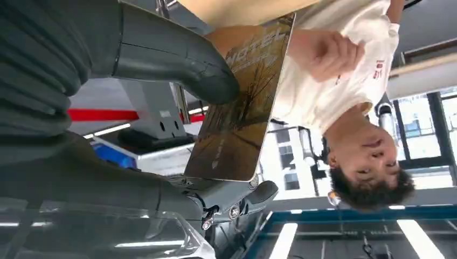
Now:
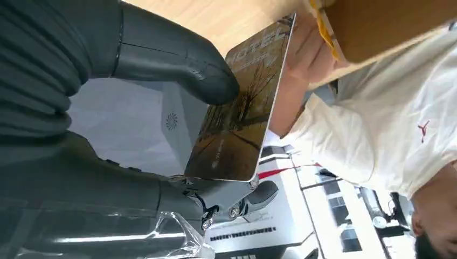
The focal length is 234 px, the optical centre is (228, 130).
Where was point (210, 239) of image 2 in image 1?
hidden
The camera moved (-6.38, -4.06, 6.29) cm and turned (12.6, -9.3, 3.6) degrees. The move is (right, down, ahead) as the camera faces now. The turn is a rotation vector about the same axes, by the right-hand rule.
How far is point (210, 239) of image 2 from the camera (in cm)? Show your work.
Same point in image 1: hidden, so can't triangulate
Depth by eye ~ 564.5 cm
